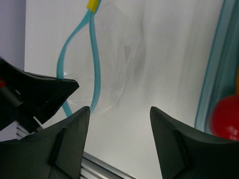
the round red fruit located at (226, 116) L/R of the gripper: right
remaining stroke from the gripper tips to the round red fruit located at (226, 116): 1.3 centimeters
